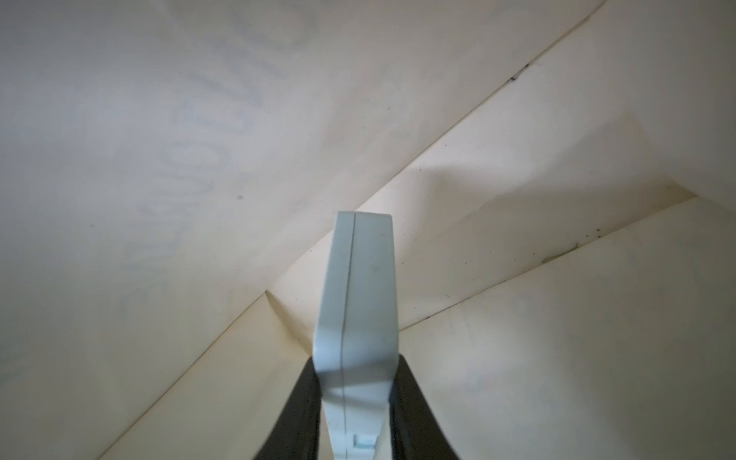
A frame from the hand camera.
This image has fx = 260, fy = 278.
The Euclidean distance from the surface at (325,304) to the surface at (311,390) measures 0.024 m.
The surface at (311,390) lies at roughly 0.077 m from the camera.
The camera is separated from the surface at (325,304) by 0.078 m.
